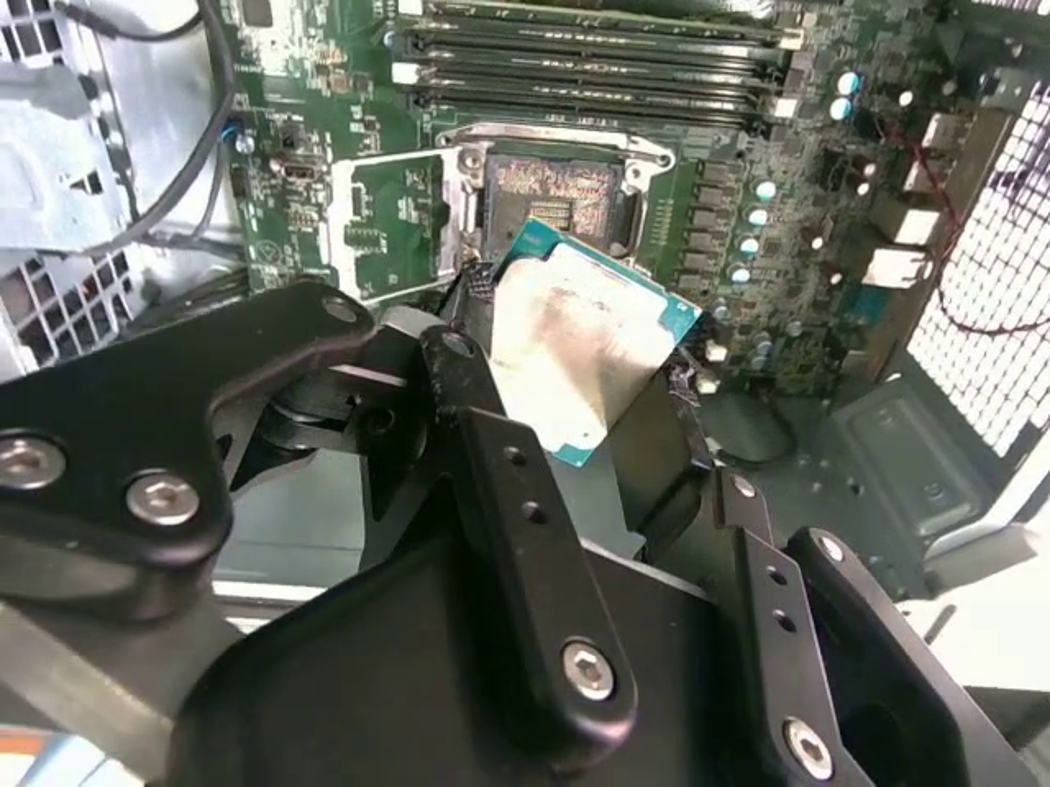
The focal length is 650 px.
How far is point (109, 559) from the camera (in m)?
0.054
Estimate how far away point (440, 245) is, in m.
0.303
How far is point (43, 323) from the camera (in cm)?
26.6
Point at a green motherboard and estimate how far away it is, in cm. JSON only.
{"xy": [701, 140], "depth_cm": 27.4}
